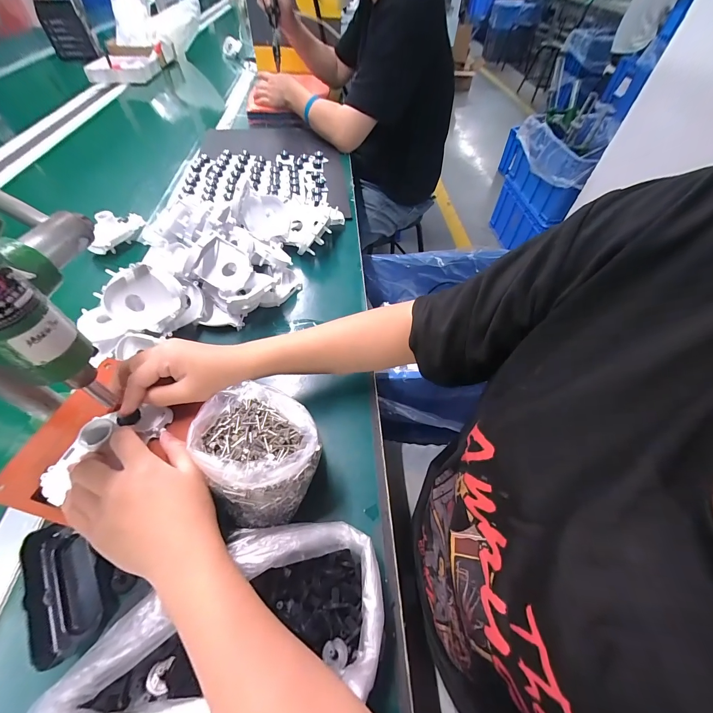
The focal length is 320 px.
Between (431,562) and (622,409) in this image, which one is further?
(431,562)

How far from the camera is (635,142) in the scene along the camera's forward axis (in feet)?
3.22

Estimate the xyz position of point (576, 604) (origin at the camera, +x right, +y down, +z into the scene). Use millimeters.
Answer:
(114, 129, 163)

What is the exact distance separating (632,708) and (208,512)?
260 millimetres

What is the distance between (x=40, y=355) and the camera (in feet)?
0.66

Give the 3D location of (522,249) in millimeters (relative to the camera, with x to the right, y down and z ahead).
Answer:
(142, -92, 271)

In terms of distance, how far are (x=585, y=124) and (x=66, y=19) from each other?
1.95m

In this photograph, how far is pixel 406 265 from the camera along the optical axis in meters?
0.84

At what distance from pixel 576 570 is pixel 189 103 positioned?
1939mm

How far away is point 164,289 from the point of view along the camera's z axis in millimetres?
399

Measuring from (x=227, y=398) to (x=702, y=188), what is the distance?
0.37 m

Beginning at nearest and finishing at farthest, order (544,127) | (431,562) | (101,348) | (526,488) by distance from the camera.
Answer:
(526,488), (431,562), (101,348), (544,127)

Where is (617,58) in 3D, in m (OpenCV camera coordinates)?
(1.463, -1.674, 1.769)

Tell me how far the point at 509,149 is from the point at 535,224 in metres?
0.67

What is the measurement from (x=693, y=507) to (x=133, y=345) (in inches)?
20.07

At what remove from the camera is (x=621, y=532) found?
16.7 centimetres

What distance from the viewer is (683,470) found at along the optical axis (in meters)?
0.16

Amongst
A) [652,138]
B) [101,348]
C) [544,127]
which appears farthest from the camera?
[544,127]

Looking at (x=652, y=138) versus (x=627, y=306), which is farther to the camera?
(x=652, y=138)

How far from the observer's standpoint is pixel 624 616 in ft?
0.49

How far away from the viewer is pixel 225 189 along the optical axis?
2.177 feet

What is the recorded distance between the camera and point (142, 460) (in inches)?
9.73
